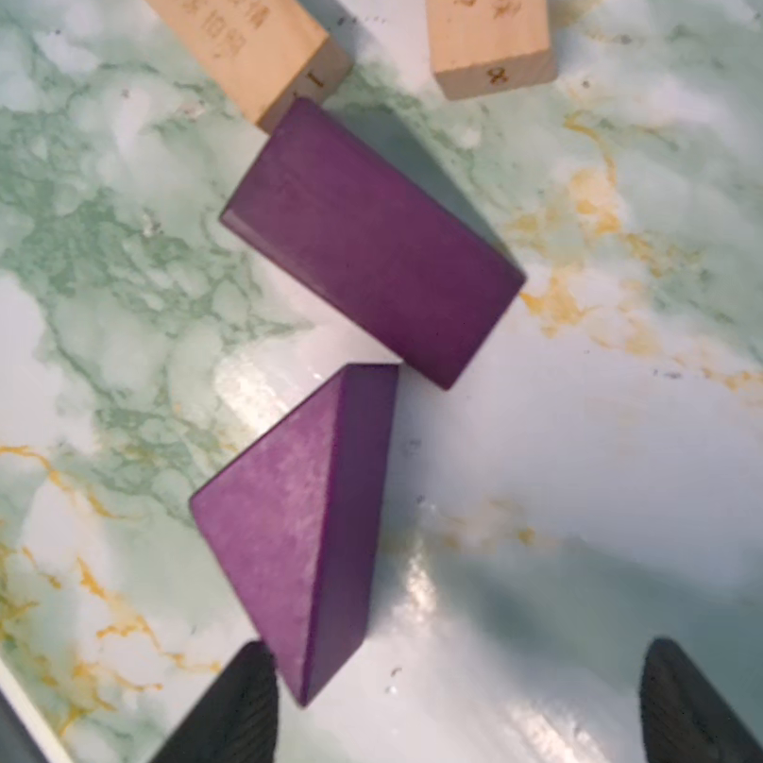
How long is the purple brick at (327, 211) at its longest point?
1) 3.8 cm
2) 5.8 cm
2

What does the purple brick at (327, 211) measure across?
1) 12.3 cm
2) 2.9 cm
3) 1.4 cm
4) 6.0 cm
2

